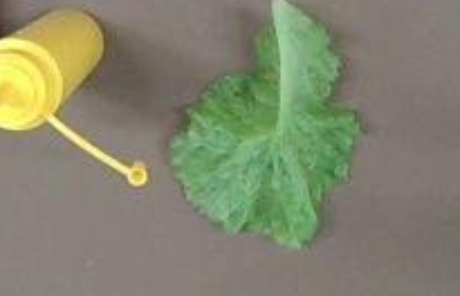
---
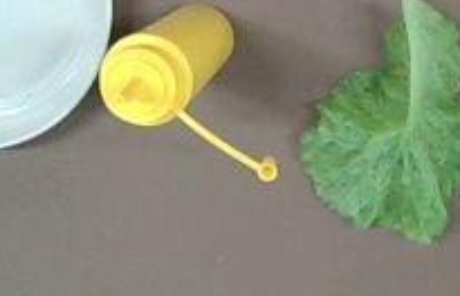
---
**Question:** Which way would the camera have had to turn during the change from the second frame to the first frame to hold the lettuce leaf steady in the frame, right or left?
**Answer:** left

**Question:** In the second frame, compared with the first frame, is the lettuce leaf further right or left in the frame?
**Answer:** right

